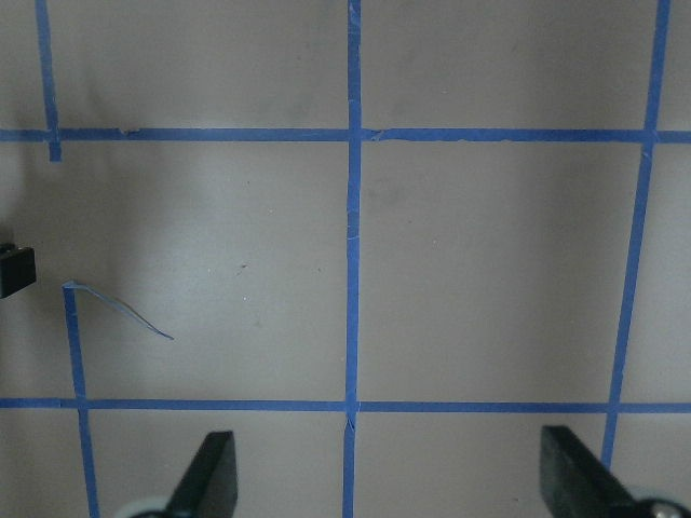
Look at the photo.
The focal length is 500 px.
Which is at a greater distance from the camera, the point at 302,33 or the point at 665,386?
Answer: The point at 665,386
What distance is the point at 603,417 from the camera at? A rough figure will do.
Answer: 46 cm
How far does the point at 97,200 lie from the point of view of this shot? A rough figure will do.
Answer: 42 cm
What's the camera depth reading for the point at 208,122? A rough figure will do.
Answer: 41 cm
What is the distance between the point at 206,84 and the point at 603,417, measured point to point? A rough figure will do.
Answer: 45 cm
